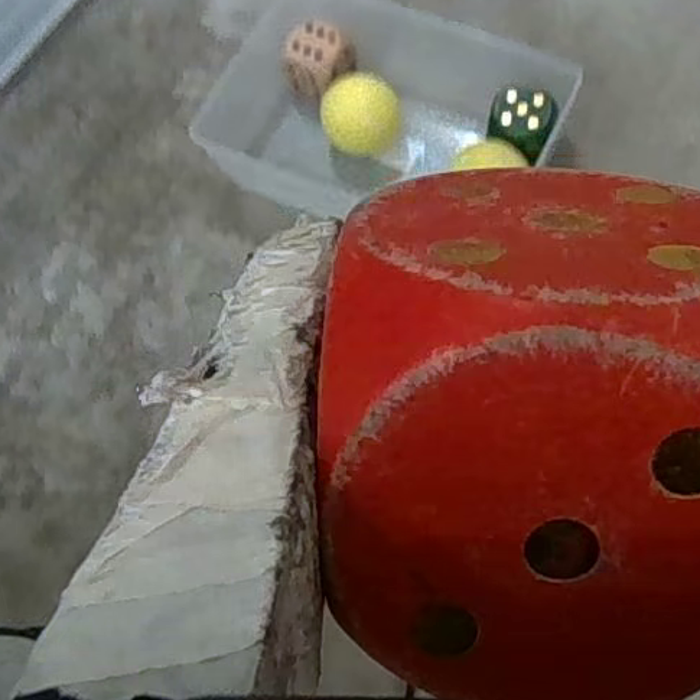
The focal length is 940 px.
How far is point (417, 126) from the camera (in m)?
0.80
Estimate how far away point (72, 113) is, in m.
0.82
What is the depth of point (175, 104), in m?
0.82
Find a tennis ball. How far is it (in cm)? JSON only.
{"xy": [362, 121], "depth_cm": 74.1}
